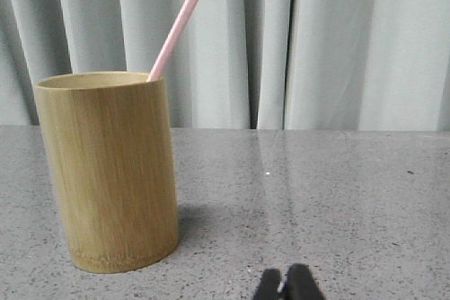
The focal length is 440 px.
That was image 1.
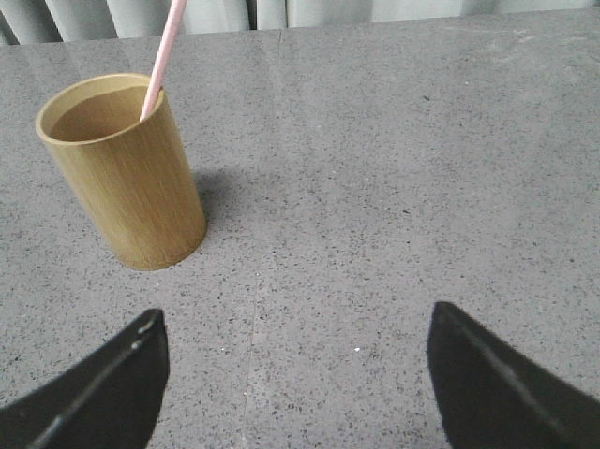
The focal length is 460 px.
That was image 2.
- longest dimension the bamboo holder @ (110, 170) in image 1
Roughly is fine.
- Estimated 15cm.
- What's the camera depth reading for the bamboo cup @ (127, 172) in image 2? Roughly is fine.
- Its depth is about 29cm.
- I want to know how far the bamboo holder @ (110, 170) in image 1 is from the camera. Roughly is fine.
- Around 28cm.
